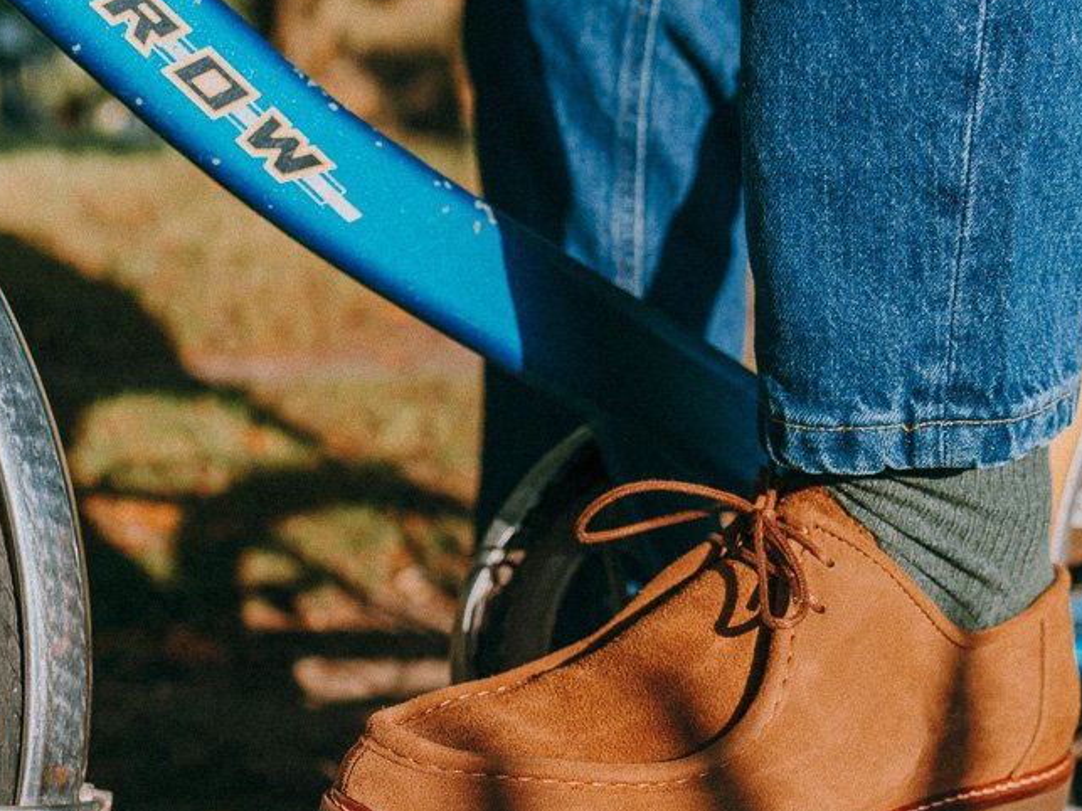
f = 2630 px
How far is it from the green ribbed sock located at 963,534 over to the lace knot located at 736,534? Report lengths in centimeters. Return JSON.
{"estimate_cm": 9.0}
